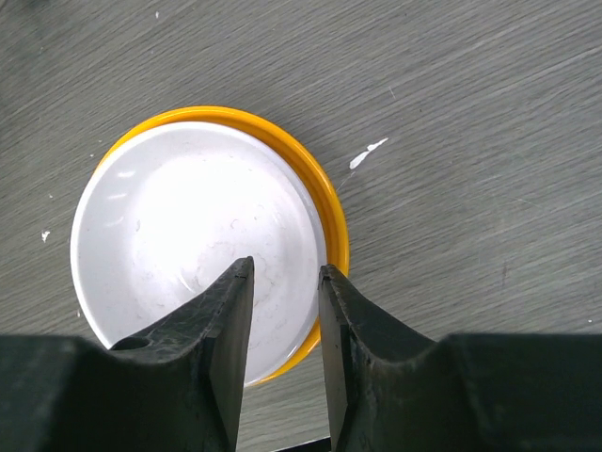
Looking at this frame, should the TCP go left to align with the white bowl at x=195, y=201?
Yes.
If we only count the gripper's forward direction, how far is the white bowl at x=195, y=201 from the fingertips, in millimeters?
39 millimeters.
